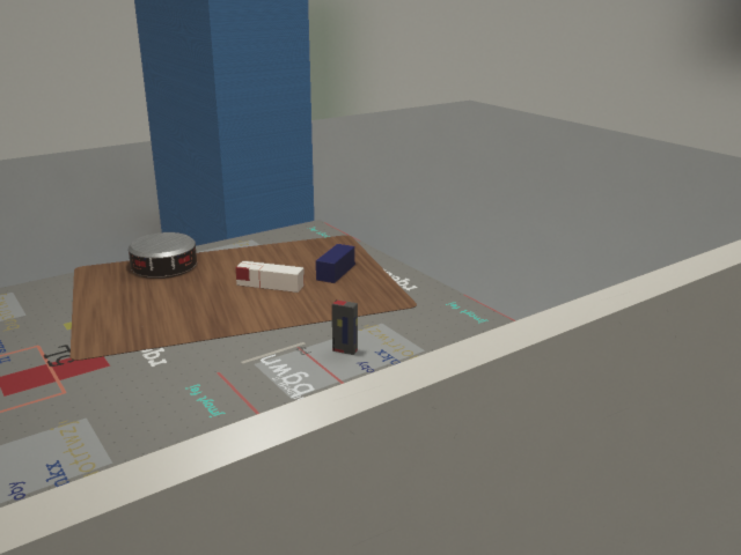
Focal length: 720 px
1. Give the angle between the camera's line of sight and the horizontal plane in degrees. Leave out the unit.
24
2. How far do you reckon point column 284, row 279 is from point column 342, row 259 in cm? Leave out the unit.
8
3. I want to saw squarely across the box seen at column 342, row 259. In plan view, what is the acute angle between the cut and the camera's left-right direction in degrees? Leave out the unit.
22
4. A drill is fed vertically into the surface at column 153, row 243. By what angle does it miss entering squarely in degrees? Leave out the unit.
0
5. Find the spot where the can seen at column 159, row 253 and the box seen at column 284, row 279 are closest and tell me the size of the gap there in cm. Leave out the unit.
7
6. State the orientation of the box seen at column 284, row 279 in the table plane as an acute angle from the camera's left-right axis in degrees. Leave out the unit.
15
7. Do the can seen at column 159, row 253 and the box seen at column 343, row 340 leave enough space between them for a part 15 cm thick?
yes
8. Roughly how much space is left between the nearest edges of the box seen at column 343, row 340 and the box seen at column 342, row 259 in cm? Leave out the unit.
16
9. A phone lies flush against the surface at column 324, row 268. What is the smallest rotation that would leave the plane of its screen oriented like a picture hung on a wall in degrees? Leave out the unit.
1
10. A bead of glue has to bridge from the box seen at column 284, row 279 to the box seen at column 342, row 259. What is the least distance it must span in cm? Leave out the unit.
2
